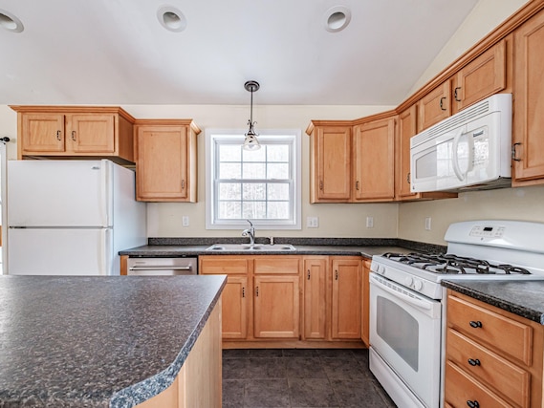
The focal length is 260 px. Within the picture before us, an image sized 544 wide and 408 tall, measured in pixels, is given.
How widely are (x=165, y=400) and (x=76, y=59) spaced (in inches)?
116

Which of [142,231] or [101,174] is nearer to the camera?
[101,174]

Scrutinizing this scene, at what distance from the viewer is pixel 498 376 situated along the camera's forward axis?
1095mm

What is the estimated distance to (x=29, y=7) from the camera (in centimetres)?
195

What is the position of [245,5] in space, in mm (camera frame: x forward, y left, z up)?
(1968, 205, 1497)

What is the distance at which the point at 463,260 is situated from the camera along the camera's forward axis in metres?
1.77

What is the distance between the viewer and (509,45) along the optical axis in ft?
4.50

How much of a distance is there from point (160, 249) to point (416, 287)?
2.10m

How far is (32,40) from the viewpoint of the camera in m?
2.18

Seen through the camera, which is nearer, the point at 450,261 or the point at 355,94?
the point at 450,261

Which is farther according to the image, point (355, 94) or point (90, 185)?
point (355, 94)

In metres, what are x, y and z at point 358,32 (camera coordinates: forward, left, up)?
(2.18, -0.71, 1.41)

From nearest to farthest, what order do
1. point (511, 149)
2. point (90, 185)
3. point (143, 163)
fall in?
point (511, 149) < point (90, 185) < point (143, 163)

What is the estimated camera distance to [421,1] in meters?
1.98

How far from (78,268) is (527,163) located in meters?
3.05

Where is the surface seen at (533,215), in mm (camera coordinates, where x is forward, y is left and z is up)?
(1551, -1503, -66)

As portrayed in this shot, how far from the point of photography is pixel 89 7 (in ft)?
6.47

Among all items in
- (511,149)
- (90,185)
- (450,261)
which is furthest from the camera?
(90,185)

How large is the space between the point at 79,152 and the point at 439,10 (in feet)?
10.6

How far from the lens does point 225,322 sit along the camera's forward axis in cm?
237

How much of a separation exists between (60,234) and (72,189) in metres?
0.39

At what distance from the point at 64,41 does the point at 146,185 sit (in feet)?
4.52

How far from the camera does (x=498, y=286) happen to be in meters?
1.27
